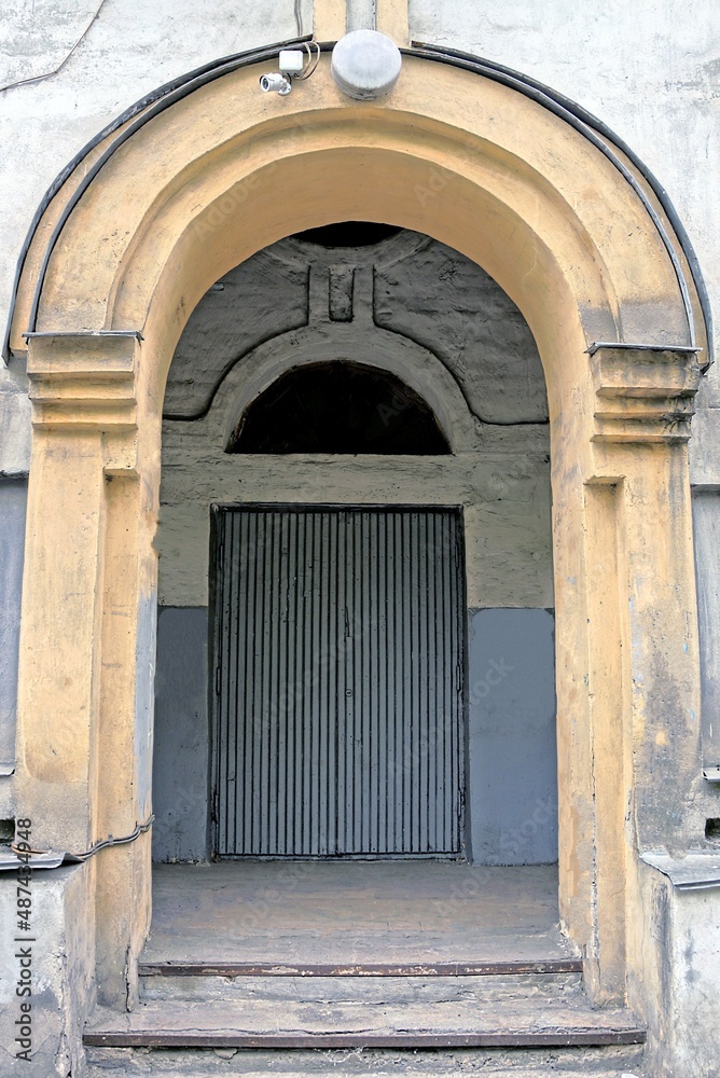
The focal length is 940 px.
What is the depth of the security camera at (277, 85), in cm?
429.3
